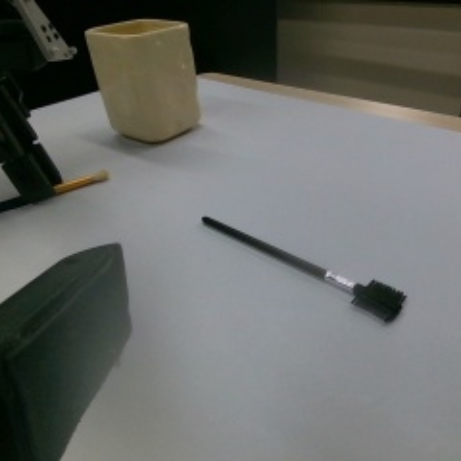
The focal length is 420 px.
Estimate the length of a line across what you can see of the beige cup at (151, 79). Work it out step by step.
Physical span ≈ 9.9 cm
Opposite edges: (101, 89), (195, 72)
Span in pixels = √((195 − 101)² + (89 − 72)²) = 96 px
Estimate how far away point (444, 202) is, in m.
0.326
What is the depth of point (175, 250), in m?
0.290
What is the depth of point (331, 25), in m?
1.582
